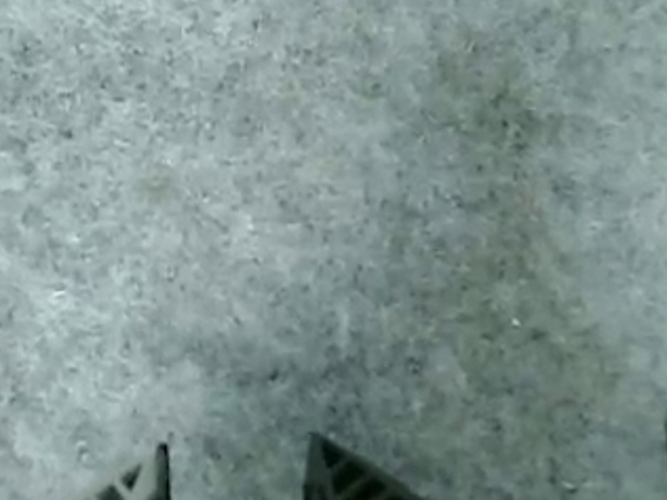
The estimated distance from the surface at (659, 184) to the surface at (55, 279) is 9 cm.
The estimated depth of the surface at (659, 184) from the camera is 16 cm.
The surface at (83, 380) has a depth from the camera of 14 cm.
